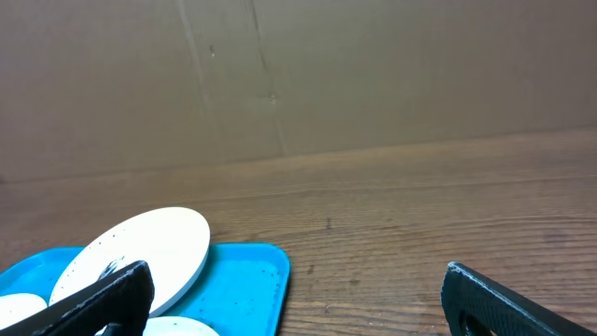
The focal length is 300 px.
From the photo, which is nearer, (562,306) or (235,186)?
(562,306)

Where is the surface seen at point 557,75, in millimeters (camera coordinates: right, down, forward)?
(434, -152, 498)

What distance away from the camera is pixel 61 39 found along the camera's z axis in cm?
62.4

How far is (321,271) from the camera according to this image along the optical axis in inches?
13.42

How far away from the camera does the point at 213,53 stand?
58.3 centimetres

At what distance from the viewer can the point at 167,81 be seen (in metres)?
0.62

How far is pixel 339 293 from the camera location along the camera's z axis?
1.013ft

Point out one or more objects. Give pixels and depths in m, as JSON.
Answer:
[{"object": "white plate", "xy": [149, 247], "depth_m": 0.411}, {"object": "cardboard wall", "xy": [298, 76], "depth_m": 0.574}]

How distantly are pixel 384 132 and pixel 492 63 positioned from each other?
0.684 feet

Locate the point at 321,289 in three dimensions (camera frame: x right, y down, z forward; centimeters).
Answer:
(2.7, 12.9, 31.8)

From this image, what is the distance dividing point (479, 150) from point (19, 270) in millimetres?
735

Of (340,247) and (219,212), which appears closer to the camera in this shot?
(340,247)

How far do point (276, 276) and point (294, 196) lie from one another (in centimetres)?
17.6

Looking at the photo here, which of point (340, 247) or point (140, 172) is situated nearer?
point (340, 247)

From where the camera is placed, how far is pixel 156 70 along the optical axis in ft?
2.03

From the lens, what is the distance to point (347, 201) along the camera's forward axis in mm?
457

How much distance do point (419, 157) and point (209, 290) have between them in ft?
1.32

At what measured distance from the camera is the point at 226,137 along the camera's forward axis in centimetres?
65.7
